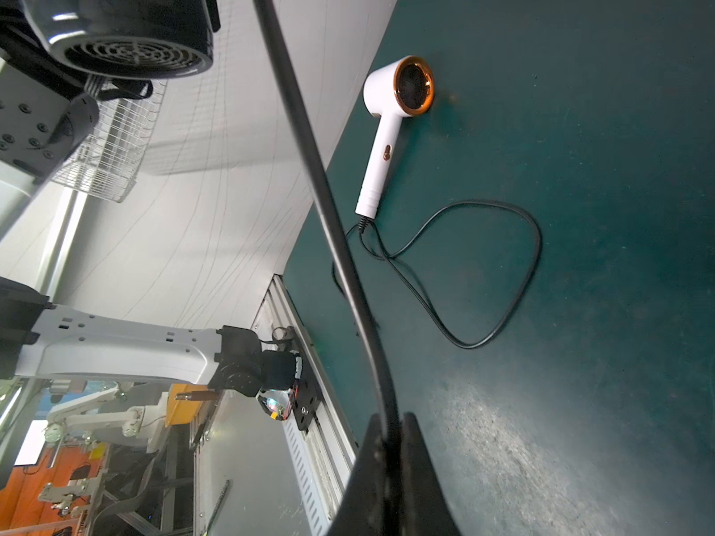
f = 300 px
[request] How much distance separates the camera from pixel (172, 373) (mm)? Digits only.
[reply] 454
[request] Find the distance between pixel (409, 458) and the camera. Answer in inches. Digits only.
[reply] 3
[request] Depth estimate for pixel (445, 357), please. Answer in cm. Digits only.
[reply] 33
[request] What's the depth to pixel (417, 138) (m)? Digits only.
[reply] 0.48
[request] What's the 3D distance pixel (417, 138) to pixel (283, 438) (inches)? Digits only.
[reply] 21
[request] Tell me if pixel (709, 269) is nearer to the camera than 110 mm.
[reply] no
